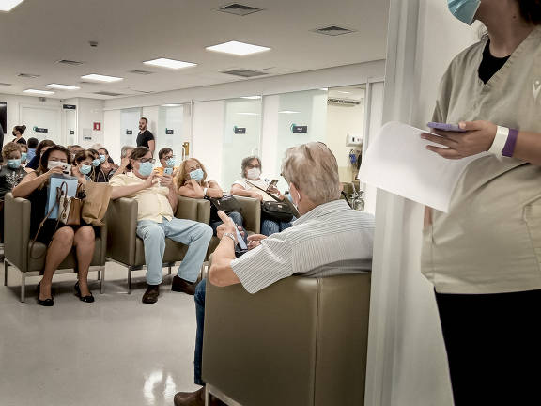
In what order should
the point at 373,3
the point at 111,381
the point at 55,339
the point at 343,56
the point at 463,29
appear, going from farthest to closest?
the point at 343,56
the point at 373,3
the point at 55,339
the point at 111,381
the point at 463,29

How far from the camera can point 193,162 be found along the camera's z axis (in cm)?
538

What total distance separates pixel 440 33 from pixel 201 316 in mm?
1609

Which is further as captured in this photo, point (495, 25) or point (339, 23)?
point (339, 23)

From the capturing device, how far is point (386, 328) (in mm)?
1832

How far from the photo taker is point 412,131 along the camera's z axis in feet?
4.07

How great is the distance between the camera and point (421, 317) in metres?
1.80

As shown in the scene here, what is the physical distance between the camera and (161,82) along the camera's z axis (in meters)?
12.2

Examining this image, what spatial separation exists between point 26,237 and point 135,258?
2.99 feet

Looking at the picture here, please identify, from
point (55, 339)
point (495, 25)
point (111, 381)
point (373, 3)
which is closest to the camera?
point (495, 25)

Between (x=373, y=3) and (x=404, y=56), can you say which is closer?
(x=404, y=56)

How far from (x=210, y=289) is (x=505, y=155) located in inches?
54.1

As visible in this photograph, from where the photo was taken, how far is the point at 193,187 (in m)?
5.22

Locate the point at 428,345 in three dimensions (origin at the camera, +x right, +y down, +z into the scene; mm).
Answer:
(529, 477, 1797)

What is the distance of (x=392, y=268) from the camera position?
1.81 m

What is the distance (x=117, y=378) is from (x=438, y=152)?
7.63 ft

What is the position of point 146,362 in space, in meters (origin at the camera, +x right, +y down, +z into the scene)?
(-0.73, 0.94, 3.09)

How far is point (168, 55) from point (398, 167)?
8204mm

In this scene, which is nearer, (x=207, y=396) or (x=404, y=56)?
(x=404, y=56)

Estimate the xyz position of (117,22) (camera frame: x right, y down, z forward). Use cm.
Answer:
(-194, -229, 664)

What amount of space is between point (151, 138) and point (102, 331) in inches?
325

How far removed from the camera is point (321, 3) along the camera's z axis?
5.55m

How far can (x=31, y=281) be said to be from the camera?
189 inches
